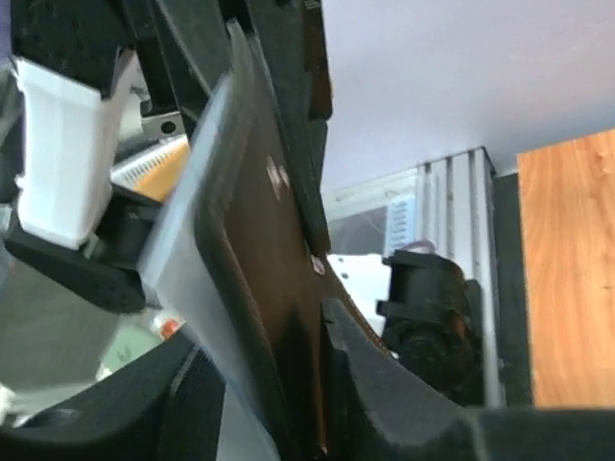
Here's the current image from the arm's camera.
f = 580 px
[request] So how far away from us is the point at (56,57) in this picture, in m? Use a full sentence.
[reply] The point at (56,57) lies at roughly 0.31 metres from the camera.
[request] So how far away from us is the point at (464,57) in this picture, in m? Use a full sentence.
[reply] The point at (464,57) lies at roughly 0.65 metres from the camera.
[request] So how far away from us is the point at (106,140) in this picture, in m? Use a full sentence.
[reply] The point at (106,140) lies at roughly 0.37 metres from the camera.
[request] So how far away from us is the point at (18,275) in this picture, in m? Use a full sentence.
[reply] The point at (18,275) lies at roughly 3.33 metres from the camera.
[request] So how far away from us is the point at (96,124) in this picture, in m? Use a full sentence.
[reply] The point at (96,124) lies at roughly 0.35 metres from the camera.
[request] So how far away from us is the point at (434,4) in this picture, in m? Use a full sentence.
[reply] The point at (434,4) lies at roughly 0.61 metres from the camera.
